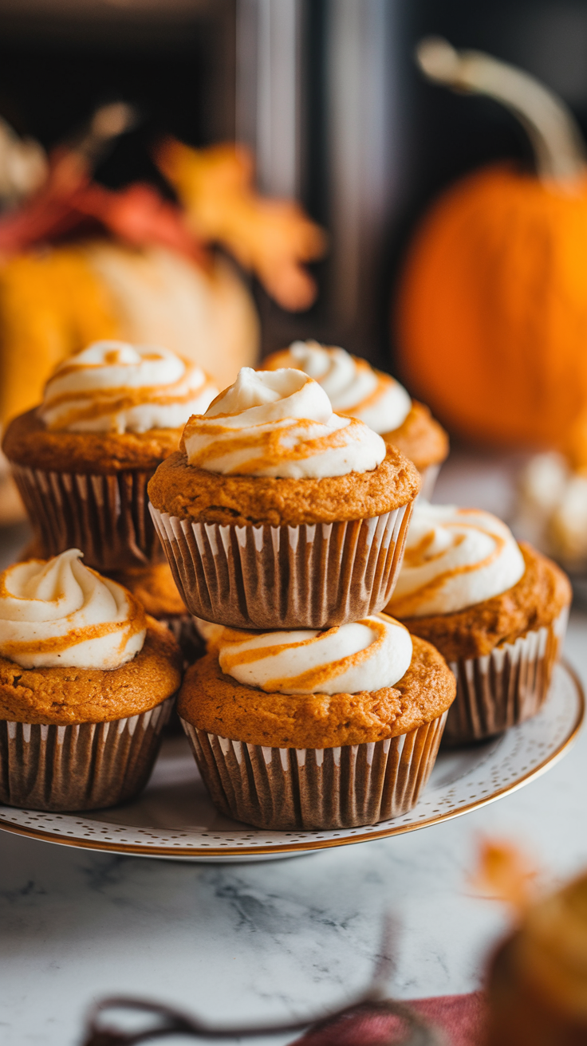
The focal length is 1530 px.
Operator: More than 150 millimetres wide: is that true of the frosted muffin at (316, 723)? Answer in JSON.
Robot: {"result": false}
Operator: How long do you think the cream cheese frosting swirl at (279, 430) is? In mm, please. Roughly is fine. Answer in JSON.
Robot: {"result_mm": 52}
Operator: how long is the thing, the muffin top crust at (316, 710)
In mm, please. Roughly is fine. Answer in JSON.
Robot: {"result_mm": 73}
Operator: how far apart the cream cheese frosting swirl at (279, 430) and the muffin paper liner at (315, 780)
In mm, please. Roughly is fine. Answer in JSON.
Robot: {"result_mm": 93}
